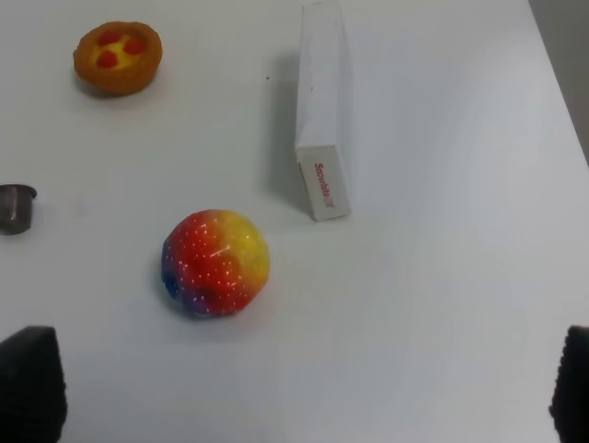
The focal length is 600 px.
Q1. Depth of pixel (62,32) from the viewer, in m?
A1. Roughly 0.562 meters.

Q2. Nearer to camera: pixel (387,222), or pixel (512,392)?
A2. Pixel (512,392).

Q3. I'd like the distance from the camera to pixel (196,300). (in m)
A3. Roughly 0.357 meters.

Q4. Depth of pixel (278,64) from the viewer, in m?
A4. Roughly 0.545 meters.

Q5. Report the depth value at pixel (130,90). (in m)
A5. Roughly 0.508 meters.

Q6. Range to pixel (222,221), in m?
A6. Roughly 0.366 meters.

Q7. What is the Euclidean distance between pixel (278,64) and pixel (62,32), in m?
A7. Roughly 0.202 meters.

